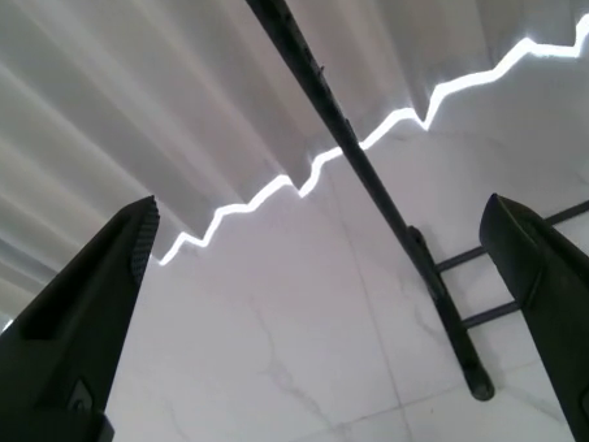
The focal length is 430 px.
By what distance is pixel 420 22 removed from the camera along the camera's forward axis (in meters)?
1.071

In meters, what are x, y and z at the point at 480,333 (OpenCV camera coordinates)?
(0.355, 0.215, 0.810)

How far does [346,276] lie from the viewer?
103.2 cm

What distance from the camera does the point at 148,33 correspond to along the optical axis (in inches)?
39.16

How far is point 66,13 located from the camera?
3.074ft

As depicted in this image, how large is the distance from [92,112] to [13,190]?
367 millimetres

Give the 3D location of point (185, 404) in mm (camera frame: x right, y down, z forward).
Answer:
(-271, 456, 1033)

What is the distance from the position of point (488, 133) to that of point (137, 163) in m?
0.971

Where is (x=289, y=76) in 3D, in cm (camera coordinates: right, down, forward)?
(-1.5, -38.7, 111.8)

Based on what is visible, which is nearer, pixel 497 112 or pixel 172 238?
pixel 497 112

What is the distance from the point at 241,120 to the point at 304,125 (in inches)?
7.41

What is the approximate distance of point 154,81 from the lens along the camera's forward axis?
42.43 inches

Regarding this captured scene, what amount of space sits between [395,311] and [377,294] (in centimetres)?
6.1

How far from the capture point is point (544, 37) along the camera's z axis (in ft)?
3.643

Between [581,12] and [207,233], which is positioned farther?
[207,233]

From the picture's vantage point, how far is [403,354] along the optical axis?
853mm

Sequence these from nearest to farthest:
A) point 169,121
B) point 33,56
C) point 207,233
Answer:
point 33,56 → point 169,121 → point 207,233

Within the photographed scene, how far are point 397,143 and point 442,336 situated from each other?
0.581m

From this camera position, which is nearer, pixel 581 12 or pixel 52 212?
pixel 581 12

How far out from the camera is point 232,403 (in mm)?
976

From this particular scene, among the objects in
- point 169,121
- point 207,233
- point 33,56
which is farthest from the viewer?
point 207,233

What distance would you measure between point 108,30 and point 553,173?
106.3 centimetres

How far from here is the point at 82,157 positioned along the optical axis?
1184 mm
